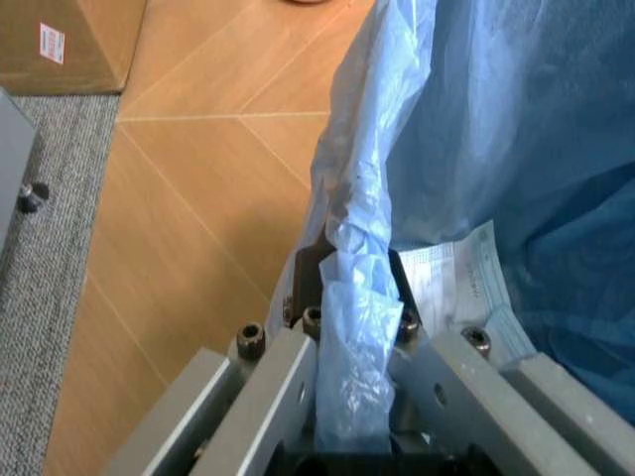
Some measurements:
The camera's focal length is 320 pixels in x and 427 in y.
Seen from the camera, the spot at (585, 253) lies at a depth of 19.3 cm.
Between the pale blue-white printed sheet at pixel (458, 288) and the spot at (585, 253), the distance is 7.4 cm.
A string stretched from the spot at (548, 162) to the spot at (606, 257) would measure 5.4 cm.
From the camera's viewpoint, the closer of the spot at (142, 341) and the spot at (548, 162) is the spot at (548, 162).
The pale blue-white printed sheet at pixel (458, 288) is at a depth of 22.9 cm.
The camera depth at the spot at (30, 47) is 46.0 cm.
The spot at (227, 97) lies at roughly 54.4 cm from the camera.
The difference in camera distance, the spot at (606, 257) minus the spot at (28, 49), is -27.6 cm.
